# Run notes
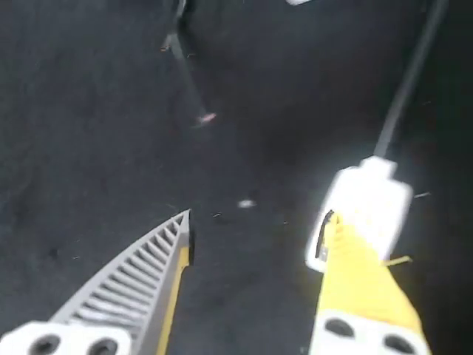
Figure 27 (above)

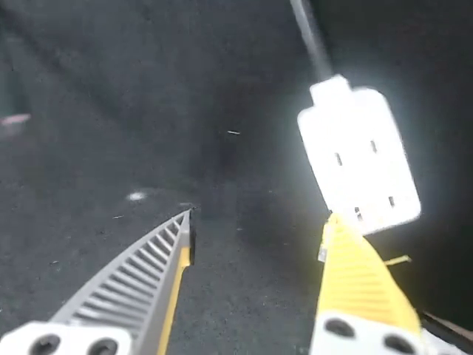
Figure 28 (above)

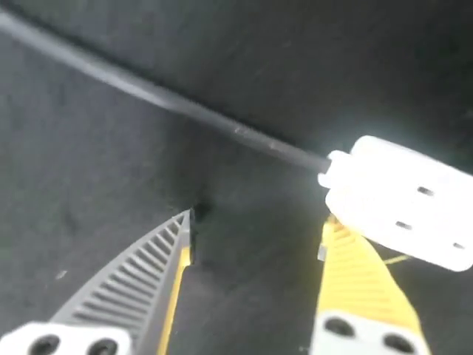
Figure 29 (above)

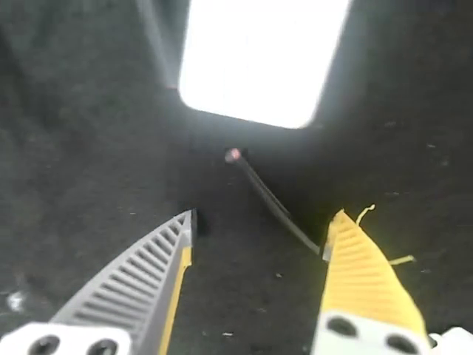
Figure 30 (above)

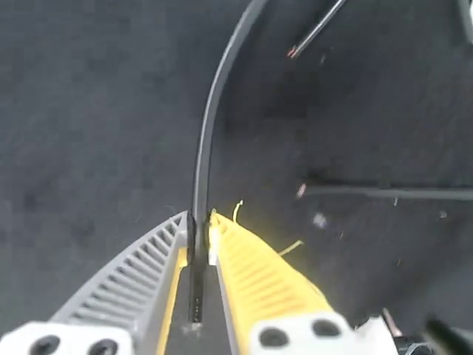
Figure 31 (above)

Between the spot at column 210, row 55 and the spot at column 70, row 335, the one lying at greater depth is the spot at column 210, row 55.
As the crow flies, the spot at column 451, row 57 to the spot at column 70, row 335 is 0.161 m.
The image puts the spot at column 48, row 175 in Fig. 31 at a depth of 0.146 m.
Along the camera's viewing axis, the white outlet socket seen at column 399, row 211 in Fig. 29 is 0.112 m out.
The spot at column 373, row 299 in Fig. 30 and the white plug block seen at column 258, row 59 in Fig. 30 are 0.064 m apart.
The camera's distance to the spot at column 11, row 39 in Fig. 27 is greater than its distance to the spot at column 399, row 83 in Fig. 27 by 0.040 m.
